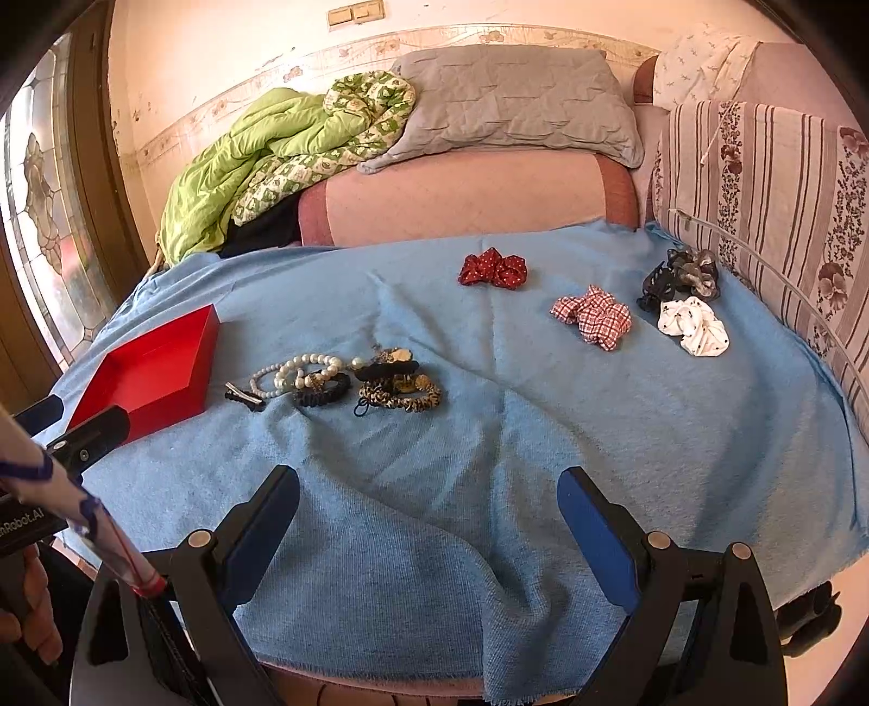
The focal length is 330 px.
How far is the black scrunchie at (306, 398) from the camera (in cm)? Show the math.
Real span ≈ 5.2 cm
Edges: (297, 404), (350, 380)
Apparent span = √((350 − 297)² + (404 − 380)²) = 58 px
Depth = focal length × real span ÷ apparent span = 330 × 5.2 ÷ 58 = 29.6 cm
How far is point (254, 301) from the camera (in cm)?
50.6
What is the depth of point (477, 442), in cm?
22.8
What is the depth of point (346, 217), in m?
0.676
